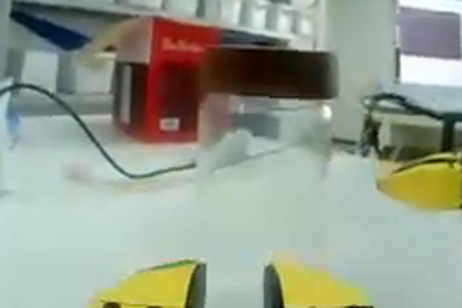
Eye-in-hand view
Operator: how wide would u say the brown lid is
Report lengths in centimeters.
Robot: approx. 2.5 cm
Operator: What's the overall length of the brown lid? Report lengths in centimeters.
Robot: approx. 7.1 cm
